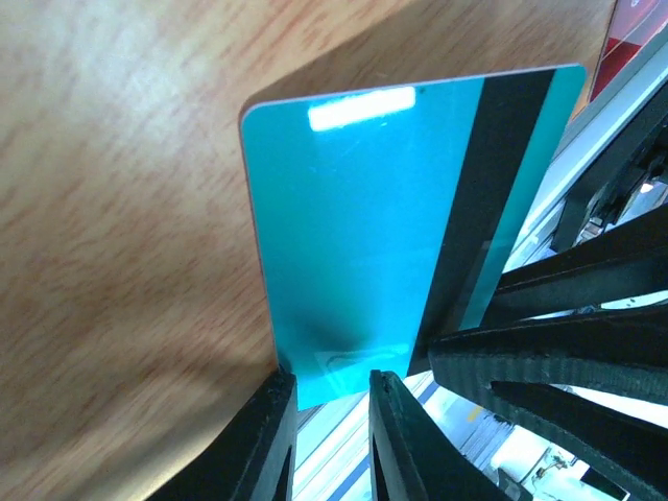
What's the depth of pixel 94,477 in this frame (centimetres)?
7cm
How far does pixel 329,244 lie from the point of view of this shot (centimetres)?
7cm
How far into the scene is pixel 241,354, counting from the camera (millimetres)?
80mm
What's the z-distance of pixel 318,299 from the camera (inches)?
3in
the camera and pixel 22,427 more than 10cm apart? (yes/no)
No
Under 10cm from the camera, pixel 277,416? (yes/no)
Yes
